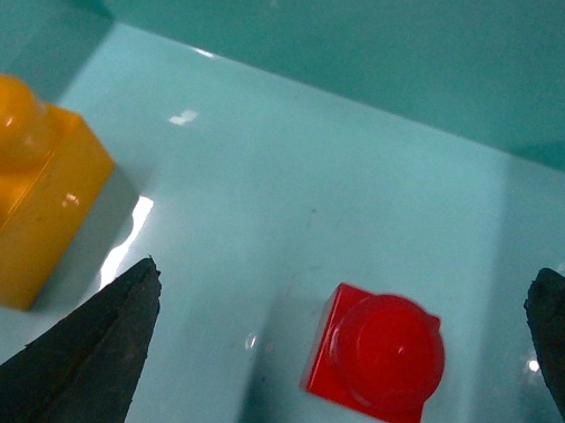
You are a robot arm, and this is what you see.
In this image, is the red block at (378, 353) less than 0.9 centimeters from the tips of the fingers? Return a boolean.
False

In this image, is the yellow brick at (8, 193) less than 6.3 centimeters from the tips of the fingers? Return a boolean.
False

